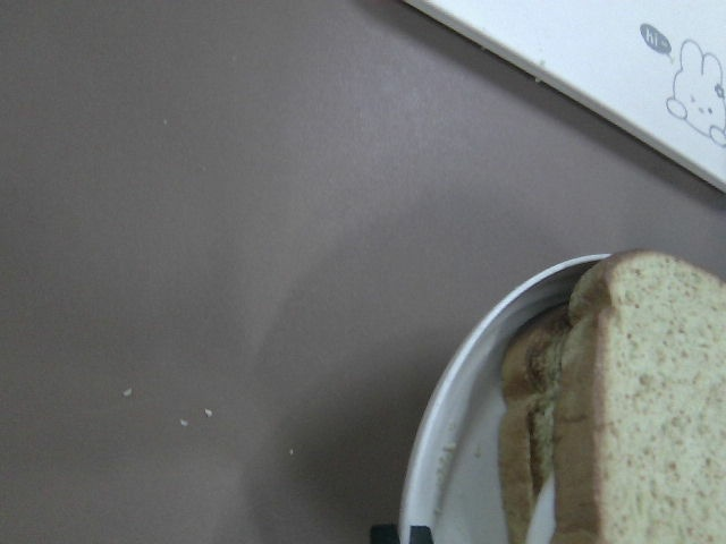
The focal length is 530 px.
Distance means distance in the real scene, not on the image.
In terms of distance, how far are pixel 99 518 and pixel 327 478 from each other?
8.1 centimetres

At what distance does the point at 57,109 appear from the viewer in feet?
0.614

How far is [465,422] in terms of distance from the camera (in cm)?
18.8

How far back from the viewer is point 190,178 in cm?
20.3

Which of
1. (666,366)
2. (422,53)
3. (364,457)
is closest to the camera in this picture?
(666,366)

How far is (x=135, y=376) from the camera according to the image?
0.186 meters

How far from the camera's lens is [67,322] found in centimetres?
18.0

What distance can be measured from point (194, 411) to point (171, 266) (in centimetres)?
5.4

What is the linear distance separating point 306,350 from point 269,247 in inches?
1.74

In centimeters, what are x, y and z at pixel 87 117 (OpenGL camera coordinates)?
(-10.0, 5.7, -19.1)

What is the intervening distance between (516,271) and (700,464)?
120 mm

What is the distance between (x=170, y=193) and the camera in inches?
7.85

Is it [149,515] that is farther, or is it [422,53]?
[422,53]

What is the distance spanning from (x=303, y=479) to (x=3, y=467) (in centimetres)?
10.0

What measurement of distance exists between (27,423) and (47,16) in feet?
0.471

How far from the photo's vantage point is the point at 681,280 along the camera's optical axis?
0.187 metres

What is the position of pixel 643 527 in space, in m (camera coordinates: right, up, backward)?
(0.079, -0.071, -0.148)

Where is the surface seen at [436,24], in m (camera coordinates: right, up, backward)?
(0.036, 0.125, -0.262)

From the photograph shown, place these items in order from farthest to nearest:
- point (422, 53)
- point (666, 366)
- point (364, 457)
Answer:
point (422, 53) > point (364, 457) > point (666, 366)

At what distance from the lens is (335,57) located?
0.776 feet

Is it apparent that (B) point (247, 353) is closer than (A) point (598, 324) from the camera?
No

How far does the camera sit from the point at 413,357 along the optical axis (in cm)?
23.2

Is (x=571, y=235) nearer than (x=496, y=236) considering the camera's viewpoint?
No
